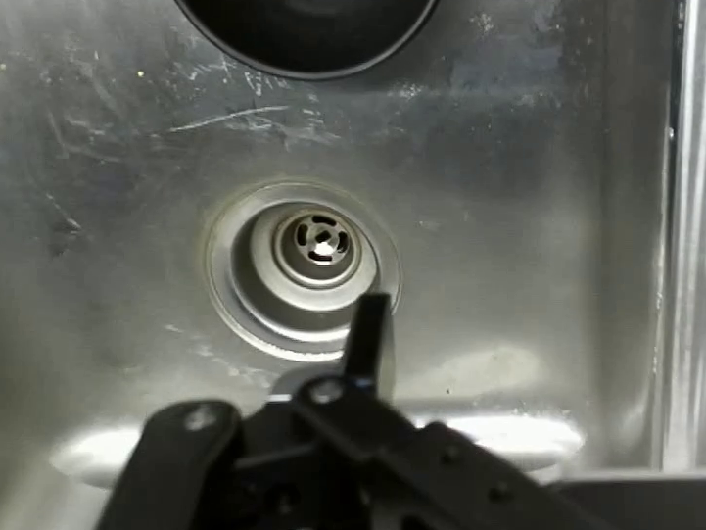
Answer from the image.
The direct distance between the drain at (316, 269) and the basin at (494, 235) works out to 10.0 cm.
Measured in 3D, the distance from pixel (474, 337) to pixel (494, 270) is 4.4 cm.
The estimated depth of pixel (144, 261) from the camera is 41.6 cm.
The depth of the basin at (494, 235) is 36.6 cm.
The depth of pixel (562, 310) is 37.6 cm.
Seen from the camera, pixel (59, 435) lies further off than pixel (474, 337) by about 6.0 cm.
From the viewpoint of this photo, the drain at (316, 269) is 40.1 cm away.
